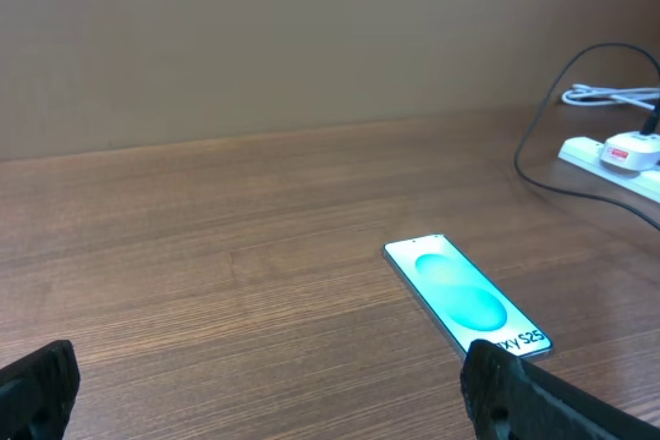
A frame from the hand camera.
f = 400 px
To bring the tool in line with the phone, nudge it right.
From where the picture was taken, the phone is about 31.7 centimetres away.
